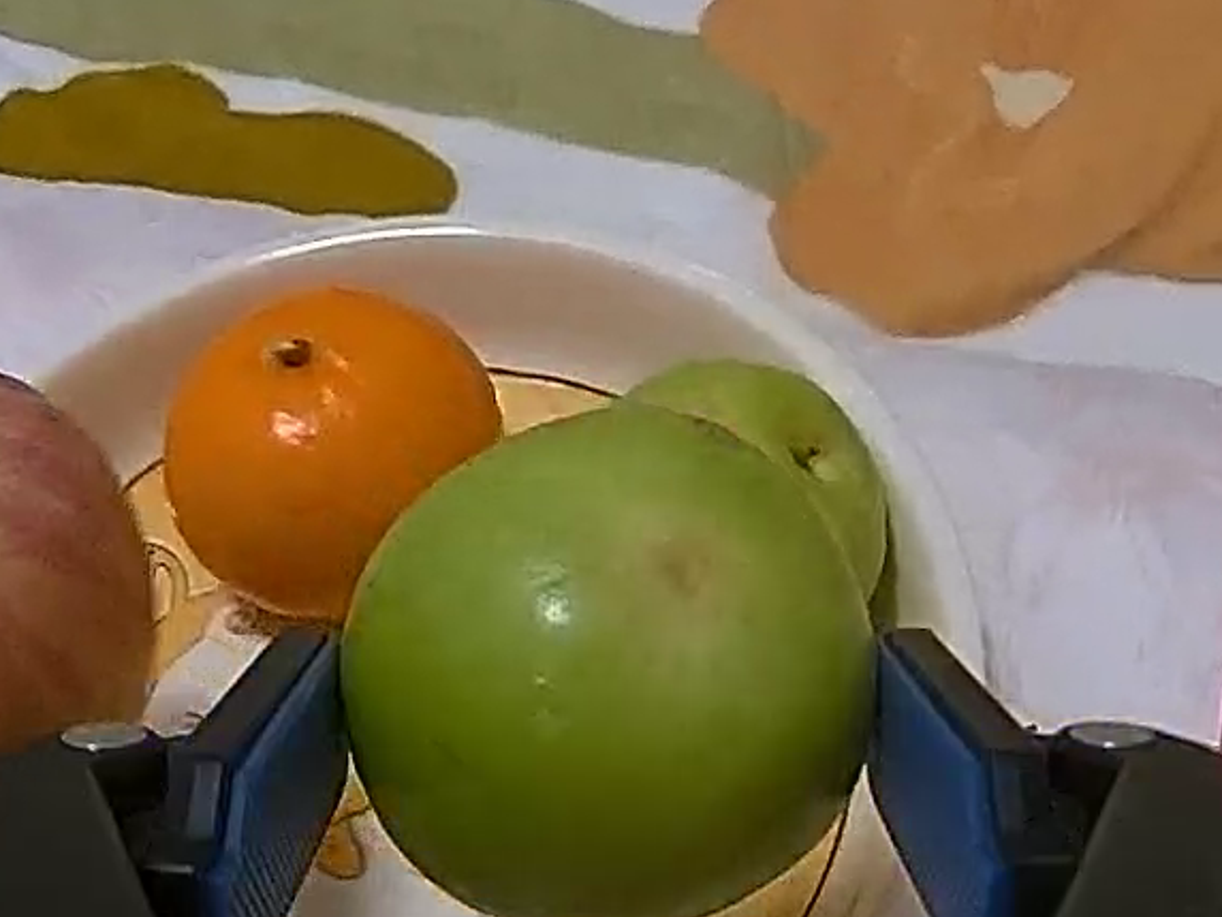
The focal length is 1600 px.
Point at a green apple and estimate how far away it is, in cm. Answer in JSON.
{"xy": [612, 663], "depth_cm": 12.2}
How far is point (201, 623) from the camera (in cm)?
29.4
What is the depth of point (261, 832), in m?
0.106
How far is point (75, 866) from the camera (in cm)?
8.1
